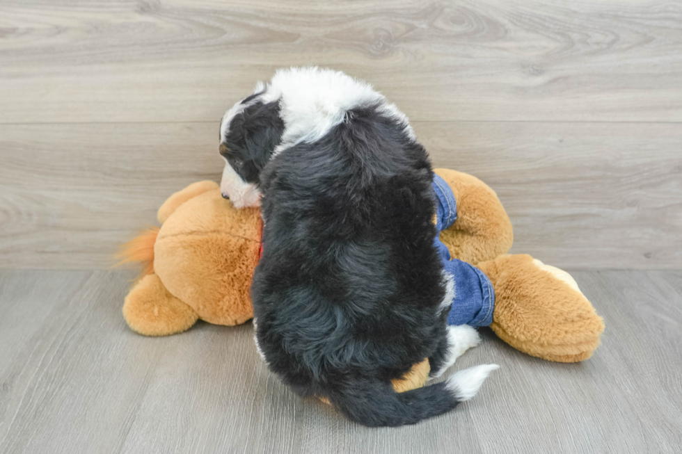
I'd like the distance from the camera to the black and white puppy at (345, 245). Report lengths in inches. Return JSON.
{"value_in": 20.0}
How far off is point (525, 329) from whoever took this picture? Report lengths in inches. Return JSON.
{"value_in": 24.1}
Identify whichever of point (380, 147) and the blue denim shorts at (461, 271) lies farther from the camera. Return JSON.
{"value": "blue denim shorts at (461, 271)"}
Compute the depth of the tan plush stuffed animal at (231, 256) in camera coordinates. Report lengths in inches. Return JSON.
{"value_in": 25.3}
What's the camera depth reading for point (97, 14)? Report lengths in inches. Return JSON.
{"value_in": 26.7}
